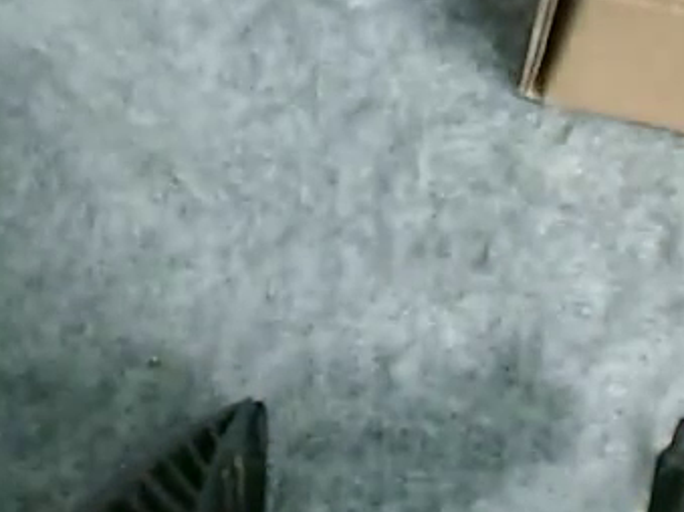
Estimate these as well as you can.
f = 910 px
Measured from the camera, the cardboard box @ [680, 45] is 124 millimetres away.
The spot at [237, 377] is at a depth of 143 millimetres.
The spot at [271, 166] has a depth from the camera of 152 millimetres.
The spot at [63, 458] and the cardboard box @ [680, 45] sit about 109 millimetres from each other.
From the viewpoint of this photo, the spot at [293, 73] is 157 millimetres away.
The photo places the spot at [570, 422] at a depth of 139 millimetres.
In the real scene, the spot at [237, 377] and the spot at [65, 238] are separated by 37 millimetres, point to point.
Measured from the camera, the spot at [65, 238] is 151 millimetres away.
